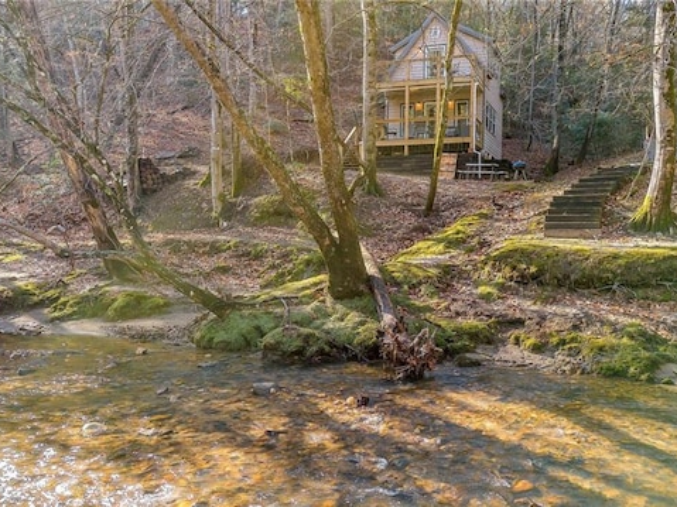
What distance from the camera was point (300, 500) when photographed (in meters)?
3.70

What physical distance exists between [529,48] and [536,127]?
4573 mm

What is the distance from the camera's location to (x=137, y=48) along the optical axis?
59.6 feet

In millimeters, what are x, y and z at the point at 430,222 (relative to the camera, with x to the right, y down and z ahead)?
(2604, -878, 15014)

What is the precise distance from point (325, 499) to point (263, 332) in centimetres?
465

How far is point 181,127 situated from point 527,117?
21.4 meters

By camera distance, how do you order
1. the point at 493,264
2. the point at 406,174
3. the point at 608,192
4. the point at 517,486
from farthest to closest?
the point at 406,174 → the point at 608,192 → the point at 493,264 → the point at 517,486

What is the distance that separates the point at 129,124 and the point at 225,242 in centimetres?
628

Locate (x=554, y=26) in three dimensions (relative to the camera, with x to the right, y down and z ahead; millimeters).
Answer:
(11356, -11948, 27444)

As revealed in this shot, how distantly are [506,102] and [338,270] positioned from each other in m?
29.8

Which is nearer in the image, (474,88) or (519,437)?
(519,437)

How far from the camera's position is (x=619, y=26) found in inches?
954

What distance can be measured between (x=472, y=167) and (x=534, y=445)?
20719 millimetres

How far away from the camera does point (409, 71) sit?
2513cm

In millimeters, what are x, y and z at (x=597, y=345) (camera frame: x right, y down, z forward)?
(3304, 1174, 6639)

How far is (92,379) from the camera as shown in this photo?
6978mm

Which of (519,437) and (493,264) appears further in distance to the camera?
(493,264)

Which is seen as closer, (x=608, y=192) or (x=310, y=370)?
(x=310, y=370)

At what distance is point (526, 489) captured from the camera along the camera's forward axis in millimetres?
3709

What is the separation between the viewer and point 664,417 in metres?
4.88

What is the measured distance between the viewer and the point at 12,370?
759 centimetres

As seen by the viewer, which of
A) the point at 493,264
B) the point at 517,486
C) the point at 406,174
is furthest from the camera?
the point at 406,174

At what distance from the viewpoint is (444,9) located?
3171 centimetres
